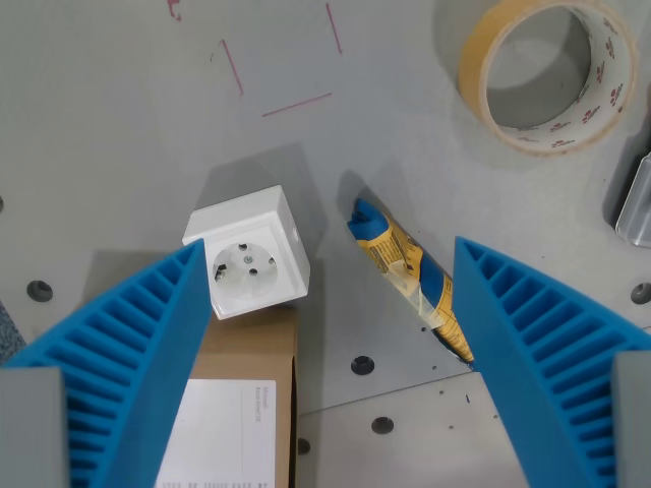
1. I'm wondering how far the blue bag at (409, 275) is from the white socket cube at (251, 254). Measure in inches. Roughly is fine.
4 in
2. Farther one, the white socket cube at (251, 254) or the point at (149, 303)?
the white socket cube at (251, 254)
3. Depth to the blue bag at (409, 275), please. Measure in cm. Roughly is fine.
40 cm
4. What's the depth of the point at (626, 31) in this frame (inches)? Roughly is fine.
13 in
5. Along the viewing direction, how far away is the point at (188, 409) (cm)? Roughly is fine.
40 cm
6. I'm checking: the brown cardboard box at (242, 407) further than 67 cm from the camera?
no
